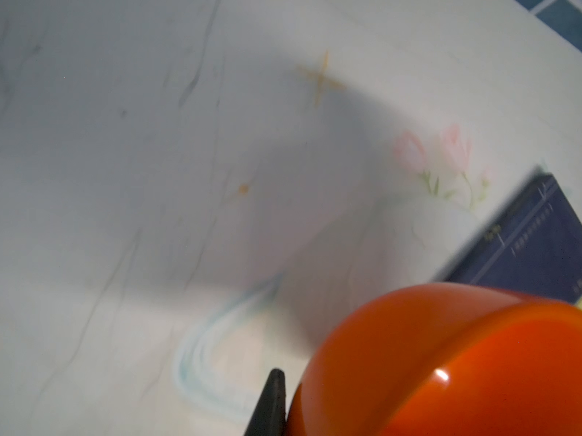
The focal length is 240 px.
The picture puts pixel (417, 106) at a depth of 6.3 inches.
The 3D distance between pixel (218, 110) and pixel (364, 53) comes to 3.7 inches.
The vector from pixel (40, 419) to pixel (439, 212) has a length of 9.2 inches.
Of the two, pixel (364, 53) and pixel (40, 419), the farther is pixel (364, 53).
By my estimate, pixel (439, 212) is 6.3 inches from the camera.
By my estimate, pixel (283, 87) is 5.4 inches from the camera.
Measured point to point, pixel (154, 410) and pixel (417, 106) are 8.6 inches apart.
